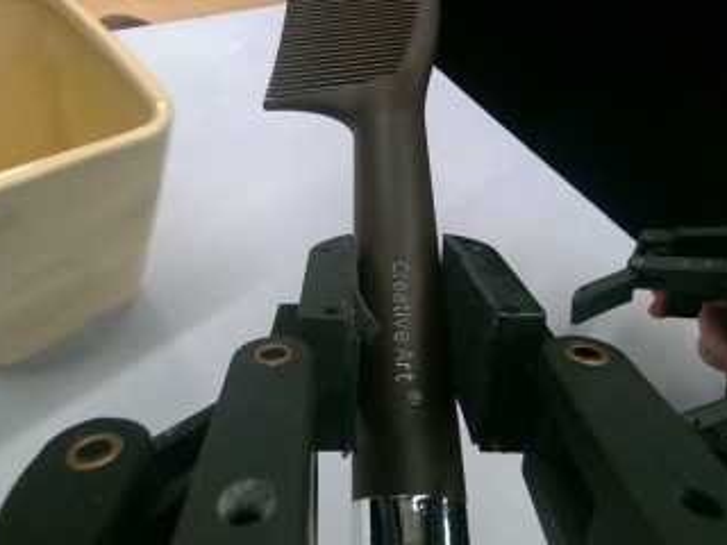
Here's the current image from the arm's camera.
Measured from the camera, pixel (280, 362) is sixty-nine millimetres away.
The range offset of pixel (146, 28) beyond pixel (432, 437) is two hundred sixty-five millimetres.
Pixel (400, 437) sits eighty-two millimetres from the camera.
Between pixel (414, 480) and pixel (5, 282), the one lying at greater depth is pixel (5, 282).
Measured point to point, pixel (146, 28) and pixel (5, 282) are two hundred seventy-five millimetres apart.
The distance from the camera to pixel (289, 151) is three hundred thirty-nine millimetres.
